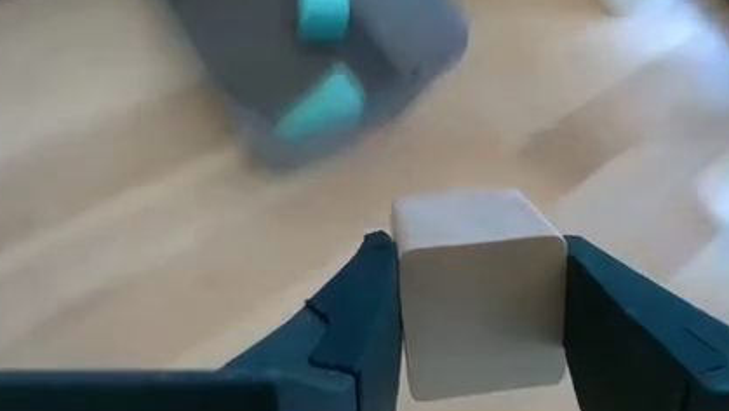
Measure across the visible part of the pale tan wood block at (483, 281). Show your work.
Actual span ≈ 4.1 cm
Edge pixels: (474, 192), (495, 391)
Span in the image = √((495 - 474)² + (391 - 192)²) = 200 px
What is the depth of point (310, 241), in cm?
33.8
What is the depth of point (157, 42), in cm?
35.3
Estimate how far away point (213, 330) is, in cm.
30.5
